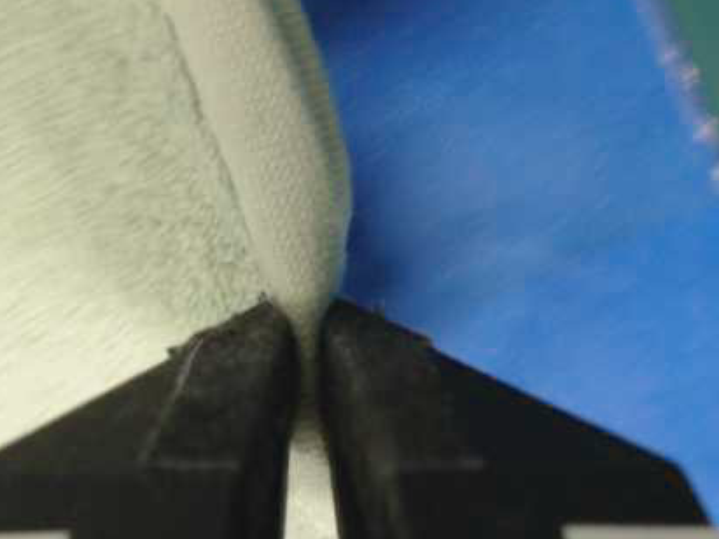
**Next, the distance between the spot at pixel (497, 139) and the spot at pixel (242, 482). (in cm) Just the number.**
14.7

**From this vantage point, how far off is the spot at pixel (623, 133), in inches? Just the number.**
8.9

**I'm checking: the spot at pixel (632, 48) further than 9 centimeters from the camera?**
Yes

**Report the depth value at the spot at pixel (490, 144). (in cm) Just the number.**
22.4

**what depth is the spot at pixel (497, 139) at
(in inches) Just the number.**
8.8

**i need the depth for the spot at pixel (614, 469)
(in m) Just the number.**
0.091

